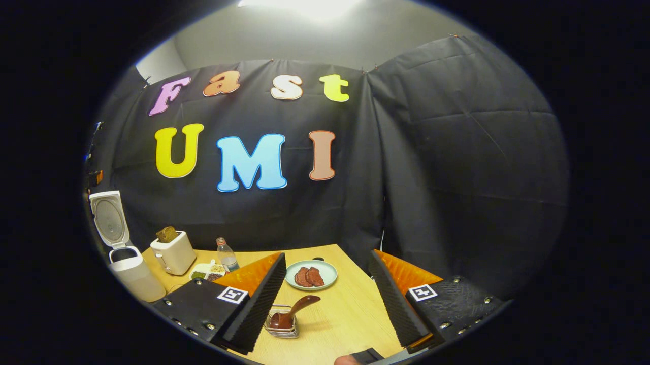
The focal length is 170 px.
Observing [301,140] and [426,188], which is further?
[301,140]

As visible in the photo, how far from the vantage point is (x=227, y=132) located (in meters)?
0.710

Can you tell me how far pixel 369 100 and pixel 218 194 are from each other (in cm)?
114.6

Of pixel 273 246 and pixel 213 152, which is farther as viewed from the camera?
pixel 273 246

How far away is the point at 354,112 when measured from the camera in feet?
3.196

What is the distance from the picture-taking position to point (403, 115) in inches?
29.28

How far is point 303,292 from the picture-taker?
0.434 meters

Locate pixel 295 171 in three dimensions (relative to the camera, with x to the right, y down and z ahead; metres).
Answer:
(-0.155, -0.081, 0.855)

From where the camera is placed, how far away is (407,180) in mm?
741

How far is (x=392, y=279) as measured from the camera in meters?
0.085

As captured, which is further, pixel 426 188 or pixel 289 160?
pixel 289 160

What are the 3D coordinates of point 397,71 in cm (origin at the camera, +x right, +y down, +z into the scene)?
(46.9, -82.6, 71.8)

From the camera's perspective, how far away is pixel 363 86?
988mm

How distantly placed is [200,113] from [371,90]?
44.75 inches

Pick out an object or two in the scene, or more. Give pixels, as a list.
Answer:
- boxy cream toaster (175,253)
- wooden spoon (294,310)
- chopstick holder (282,326)
- clear plastic bottle (227,256)

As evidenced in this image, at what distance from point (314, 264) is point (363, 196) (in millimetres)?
526

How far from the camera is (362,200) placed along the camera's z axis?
935 mm

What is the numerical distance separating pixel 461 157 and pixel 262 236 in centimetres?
105.5
